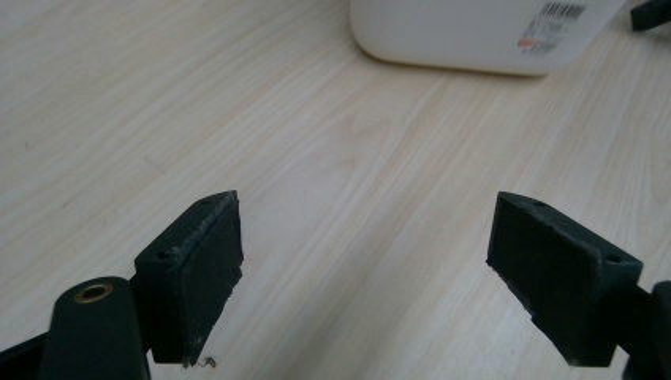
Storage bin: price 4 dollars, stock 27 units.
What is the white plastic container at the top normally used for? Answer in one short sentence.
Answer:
It is normally used for holding or storing things.
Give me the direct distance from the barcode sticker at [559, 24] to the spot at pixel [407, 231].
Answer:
6.2 in
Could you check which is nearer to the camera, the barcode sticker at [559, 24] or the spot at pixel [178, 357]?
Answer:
the spot at pixel [178, 357]
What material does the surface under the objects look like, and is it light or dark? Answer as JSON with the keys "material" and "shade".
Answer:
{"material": "wood", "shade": "light"}
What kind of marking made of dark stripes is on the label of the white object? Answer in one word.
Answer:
Barcode
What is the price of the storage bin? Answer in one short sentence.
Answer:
The storage bin costs 4 dollars.
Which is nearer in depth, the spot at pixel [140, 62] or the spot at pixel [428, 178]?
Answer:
the spot at pixel [428, 178]
